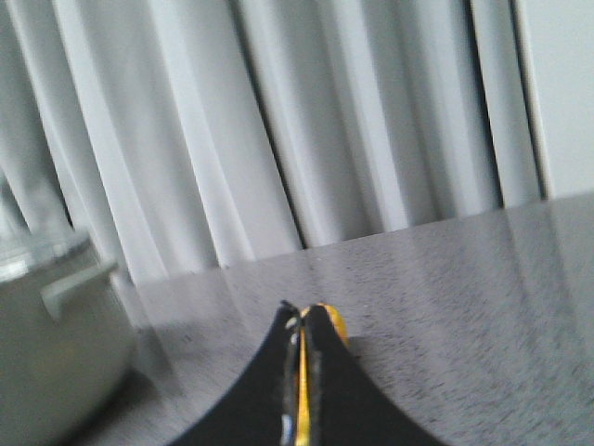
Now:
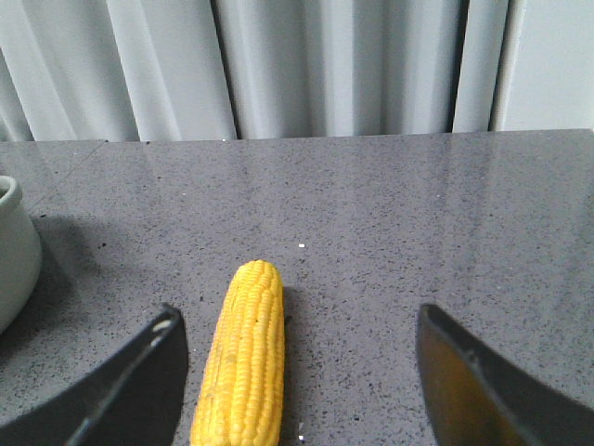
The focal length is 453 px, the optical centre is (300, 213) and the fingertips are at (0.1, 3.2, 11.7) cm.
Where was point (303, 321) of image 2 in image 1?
[371, 357]
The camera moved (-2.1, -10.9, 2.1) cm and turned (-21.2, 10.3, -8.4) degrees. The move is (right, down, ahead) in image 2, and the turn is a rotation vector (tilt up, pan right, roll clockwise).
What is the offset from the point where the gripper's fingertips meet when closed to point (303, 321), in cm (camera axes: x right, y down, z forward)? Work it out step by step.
Match in image 1: (371, 357)
Lens distortion: small
Without the rotation = (371, 357) rotated by (21.2, -10.3, 8.4) degrees = (278, 187)
Parallax in y = 187 - 321 = -134 px
Pixels from centre = 187 - 213 = -26 px
Depth = (focal length * move down - pixels from centre * move ahead) / parallax = (453 * (-10.9) - (-26) * 2.1) / (-134) = (-4937.7 - (-54.6)) / (-134) = -4883.1 / (-134) = 36.4 cm
Right of the camera = (x - centre x) * depth / focal length = (303 - 300) * 36.4 / 453 = 0.2 cm
Down from the camera = (y - centre y) * depth / focal length = (321 - 213) * 36.4 / 453 = 8.7 cm
From the fingertips = (right, down, depth) - fingertips = (0.2, 8.7, 36.4) - (0.1, 3.2, 11.7) = (0.1, 5.5, 24.7) cm
Between the fingers? no
